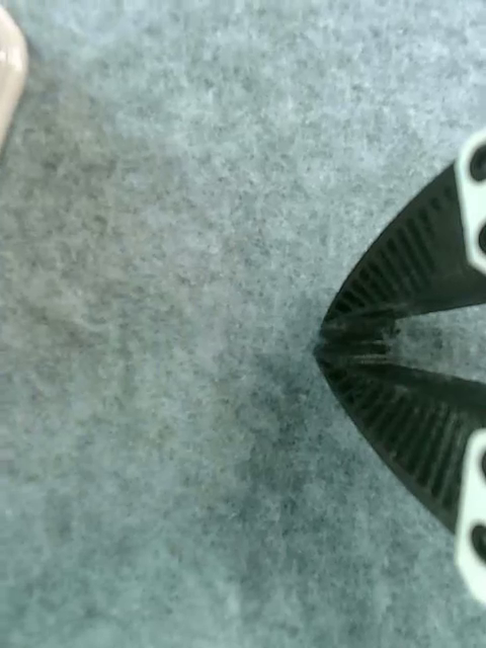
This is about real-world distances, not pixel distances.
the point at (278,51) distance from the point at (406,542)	6.5 inches
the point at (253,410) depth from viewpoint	6.0 inches
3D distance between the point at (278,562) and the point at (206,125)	5.7 inches
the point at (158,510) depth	6.0 inches
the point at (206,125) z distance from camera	5.9 inches
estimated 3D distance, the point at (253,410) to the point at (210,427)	0.6 inches
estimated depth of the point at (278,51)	5.9 inches
